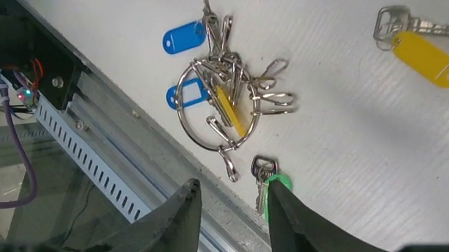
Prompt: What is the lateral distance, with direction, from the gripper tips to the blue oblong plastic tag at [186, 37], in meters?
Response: 0.045 m to the left

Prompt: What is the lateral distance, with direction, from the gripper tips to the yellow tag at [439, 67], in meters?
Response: 0.126 m to the right

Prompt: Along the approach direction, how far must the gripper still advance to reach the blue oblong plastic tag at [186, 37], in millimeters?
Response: 185 mm

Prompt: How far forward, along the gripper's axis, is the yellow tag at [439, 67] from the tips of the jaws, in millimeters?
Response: 87 mm

